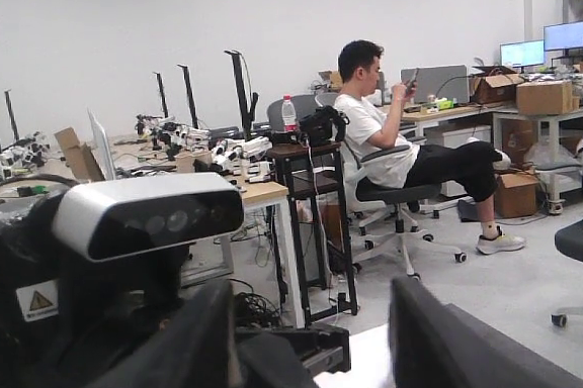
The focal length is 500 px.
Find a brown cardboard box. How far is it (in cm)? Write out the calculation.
Pixel: (516, 188)
Edge pixels: (516, 174), (516, 216)
Size in the image = 216 − 174 = 42 px
Actual size ≈ 28.4 cm
Depth = focal length × actual size / size in the image = 500 × 28.4 / 42 = 338.1 cm
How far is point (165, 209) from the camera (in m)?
0.202
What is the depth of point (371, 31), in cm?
493.8
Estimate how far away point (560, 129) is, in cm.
353.8
